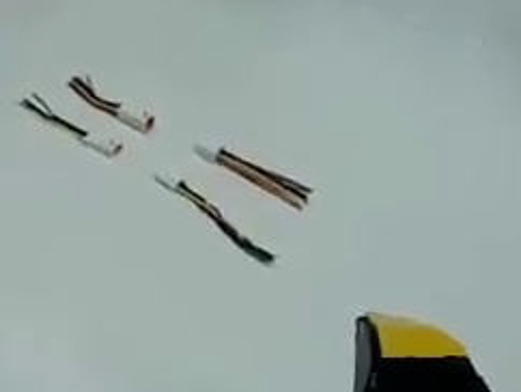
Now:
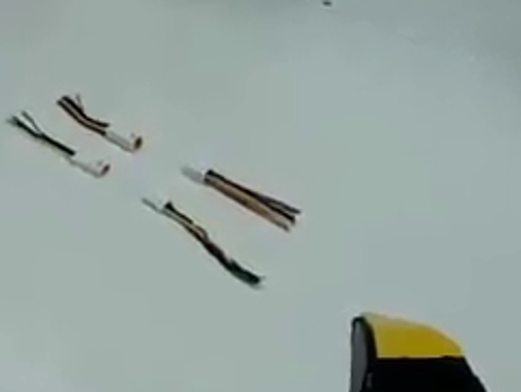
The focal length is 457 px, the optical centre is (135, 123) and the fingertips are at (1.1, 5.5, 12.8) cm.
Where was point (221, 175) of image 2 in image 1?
[232, 154]
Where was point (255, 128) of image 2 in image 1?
[265, 108]
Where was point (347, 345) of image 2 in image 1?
[352, 344]
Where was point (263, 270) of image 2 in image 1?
[276, 248]
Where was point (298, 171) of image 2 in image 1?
[308, 151]
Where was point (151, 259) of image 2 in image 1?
[162, 238]
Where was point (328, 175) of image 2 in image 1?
[337, 156]
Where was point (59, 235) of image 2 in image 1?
[70, 215]
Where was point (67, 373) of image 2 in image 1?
[74, 354]
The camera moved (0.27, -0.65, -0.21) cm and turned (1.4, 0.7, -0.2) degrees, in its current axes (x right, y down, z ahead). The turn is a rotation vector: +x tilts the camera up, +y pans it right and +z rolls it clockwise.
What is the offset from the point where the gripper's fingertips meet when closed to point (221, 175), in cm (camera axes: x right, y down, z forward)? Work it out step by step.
In image 1: (232, 154)
Lens distortion: small
Without the rotation = (232, 154) rotated by (-1.4, -0.7, 0.2) degrees = (226, 165)
Disparity in y = 165 - 175 = -10 px
Pixels from centre = 165 - 123 = 42 px
Depth = (focal length * move down - pixels from centre * move ahead) / disparity = (457 * (-0.65) - 42 * (-0.21)) / (-10) = (-297.05 - (-8.82)) / (-10) = -288.23 / (-10) = 28.8 cm
Right of the camera = (x - centre x) * depth / focal length = (221 - 135) * 28.8 / 457 = 5.4 cm
Down from the camera = (y - centre y) * depth / focal length = (175 - 123) * 28.8 / 457 = 3.3 cm
From the fingertips = (right, down, depth) - fingertips = (5.4, 3.3, 28.8) - (1.1, 5.5, 12.8) = (4.3, -2.2, 16.0) cm
If I closed now, would that point be between the fingertips? no
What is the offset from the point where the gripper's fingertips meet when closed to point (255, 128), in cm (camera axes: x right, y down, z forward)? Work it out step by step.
In image 1: (265, 108)
Lens distortion: small
Without the rotation = (265, 108) rotated by (-1.4, -0.7, 0.2) degrees = (259, 120)
Disparity in y = 120 - 128 = -8 px, too small to triangulate
Depth ≈ 34.4 cm
Right of the camera ≈ 9.2 cm
Down from the camera ≈ 0.3 cm
From the fingertips = (right, down, depth) - fingertips = (9.2, 0.3, 34.4) - (1.1, 5.5, 12.8) = (8.1, -5.2, 21.6) cm
If I closed now, would that point be between the fingertips? no
